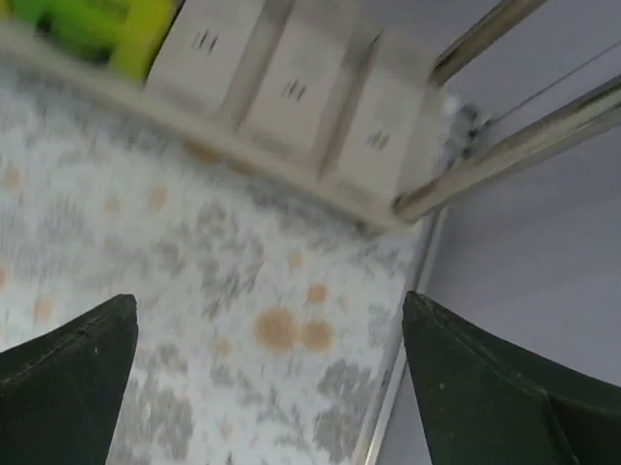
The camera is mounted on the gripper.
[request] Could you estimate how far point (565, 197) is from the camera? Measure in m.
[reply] About 0.454 m
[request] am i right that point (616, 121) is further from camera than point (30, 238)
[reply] No
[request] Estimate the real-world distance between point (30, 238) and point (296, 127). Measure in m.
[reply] About 0.215 m
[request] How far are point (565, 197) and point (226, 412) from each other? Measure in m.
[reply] About 0.347 m
